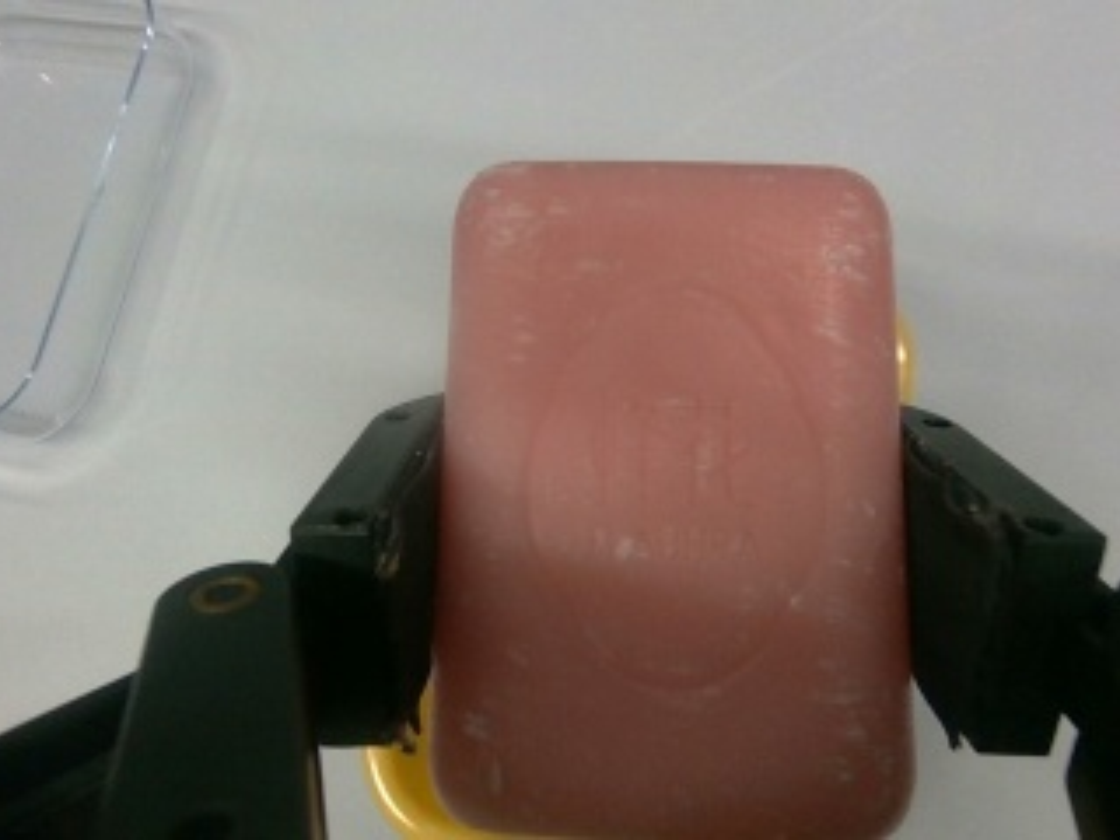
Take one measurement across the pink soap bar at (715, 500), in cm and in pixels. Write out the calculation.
Physical size ≈ 4.5 cm
Endpoints: (442, 500), (901, 500)
Size in pixels = 901 - 442 = 459 px
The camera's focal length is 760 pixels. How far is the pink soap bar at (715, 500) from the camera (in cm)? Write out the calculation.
Depth = focal length × physical size / size in pixels = 760 × 4.5 / 459 = 7.5 cm
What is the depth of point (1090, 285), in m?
0.187
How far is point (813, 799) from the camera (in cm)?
6.9
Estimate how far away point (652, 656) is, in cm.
7.1
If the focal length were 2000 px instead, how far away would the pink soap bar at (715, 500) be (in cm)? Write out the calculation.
Depth = focal length × physical size / size in pixels = 2000 × 4.5 / 459 = 19.6 cm
